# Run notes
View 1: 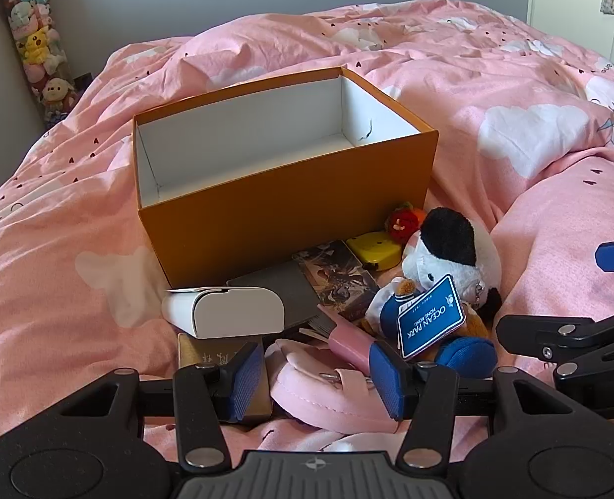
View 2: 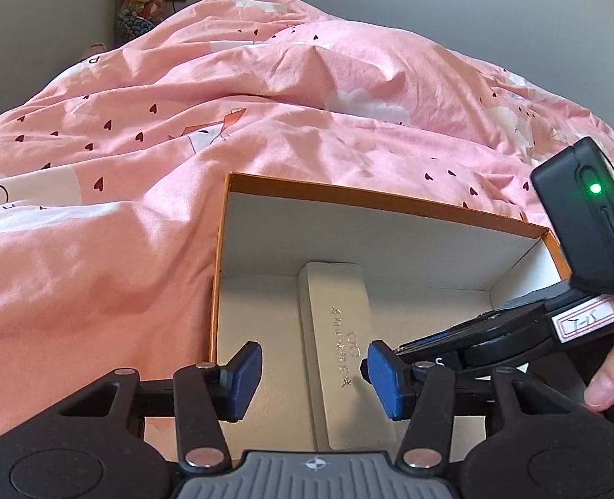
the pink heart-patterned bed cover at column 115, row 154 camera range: 36.6 centimetres
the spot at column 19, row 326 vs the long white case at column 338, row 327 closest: The spot at column 19, row 326
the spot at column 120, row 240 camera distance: 25.2 centimetres
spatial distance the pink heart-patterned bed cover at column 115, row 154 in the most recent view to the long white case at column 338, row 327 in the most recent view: 30.4 centimetres
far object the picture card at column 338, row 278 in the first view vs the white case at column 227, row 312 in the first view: The picture card
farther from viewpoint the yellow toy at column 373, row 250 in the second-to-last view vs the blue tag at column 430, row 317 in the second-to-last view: The yellow toy
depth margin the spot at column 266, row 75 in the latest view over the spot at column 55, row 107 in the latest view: 16.1 centimetres
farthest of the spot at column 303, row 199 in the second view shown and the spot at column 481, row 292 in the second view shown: The spot at column 481, row 292 in the second view shown
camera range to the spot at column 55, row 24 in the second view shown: 106.6 centimetres
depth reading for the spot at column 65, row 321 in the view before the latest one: 25.0 centimetres
